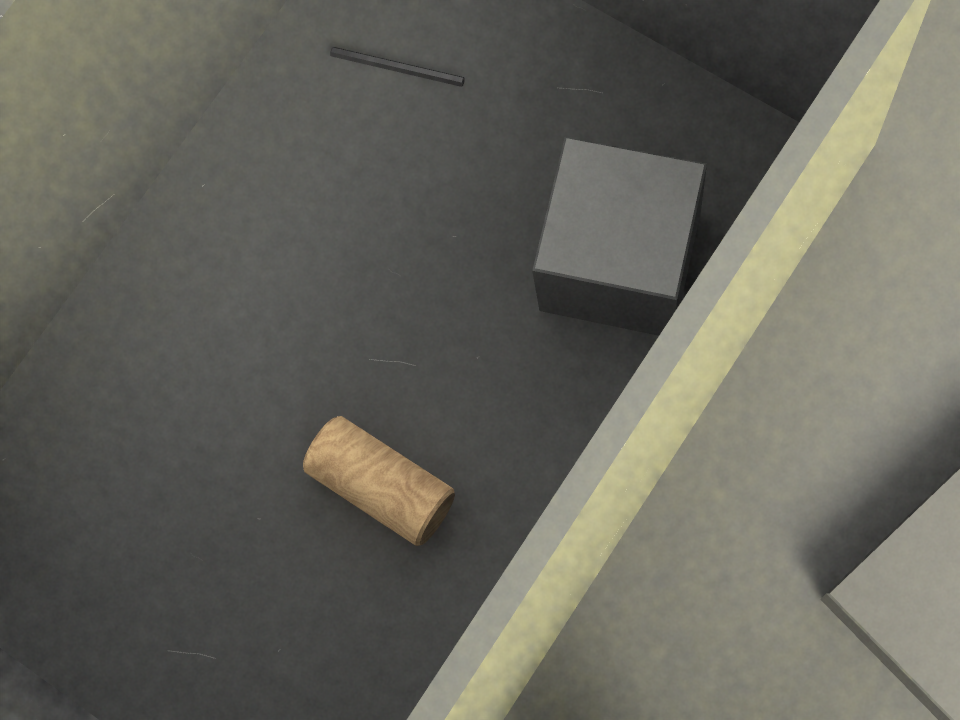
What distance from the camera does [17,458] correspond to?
0.680 metres

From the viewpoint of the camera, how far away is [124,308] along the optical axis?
0.693 meters

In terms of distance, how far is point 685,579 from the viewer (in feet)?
2.123

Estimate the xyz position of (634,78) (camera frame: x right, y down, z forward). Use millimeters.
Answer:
(66, -120, 700)

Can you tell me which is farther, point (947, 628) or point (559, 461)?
point (559, 461)

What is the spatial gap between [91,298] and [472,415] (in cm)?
17.1

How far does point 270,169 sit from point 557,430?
0.553 feet

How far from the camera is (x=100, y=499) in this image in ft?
2.207

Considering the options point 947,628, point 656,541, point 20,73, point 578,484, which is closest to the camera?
point 578,484

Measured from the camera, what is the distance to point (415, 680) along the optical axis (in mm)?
643

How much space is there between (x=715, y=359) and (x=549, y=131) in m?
0.153

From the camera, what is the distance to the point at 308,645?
0.650 meters

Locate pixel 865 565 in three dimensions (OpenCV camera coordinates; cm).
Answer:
(14.6, 7.8, 62.1)

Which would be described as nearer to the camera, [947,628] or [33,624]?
[947,628]

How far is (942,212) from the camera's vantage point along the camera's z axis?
0.676m

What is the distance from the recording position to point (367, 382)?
2.217 feet

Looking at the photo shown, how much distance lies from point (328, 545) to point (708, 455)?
157mm
